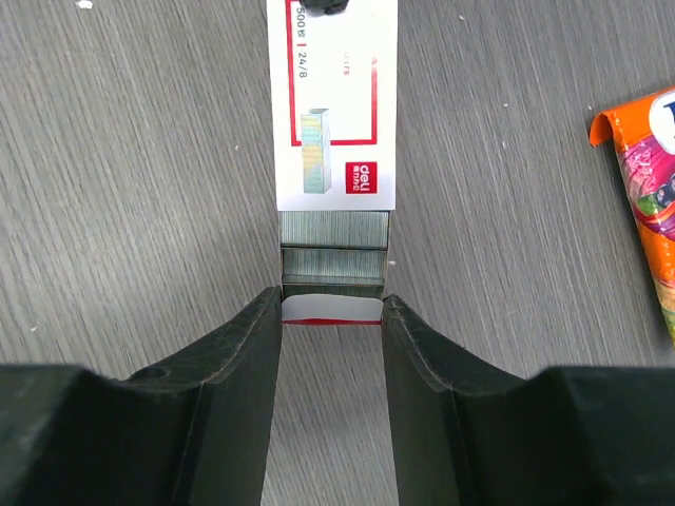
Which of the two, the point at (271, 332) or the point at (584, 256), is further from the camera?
point at (584, 256)
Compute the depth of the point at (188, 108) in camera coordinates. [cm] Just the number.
17.9
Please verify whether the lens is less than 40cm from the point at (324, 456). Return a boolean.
true
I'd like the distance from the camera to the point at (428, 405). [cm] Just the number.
6.7
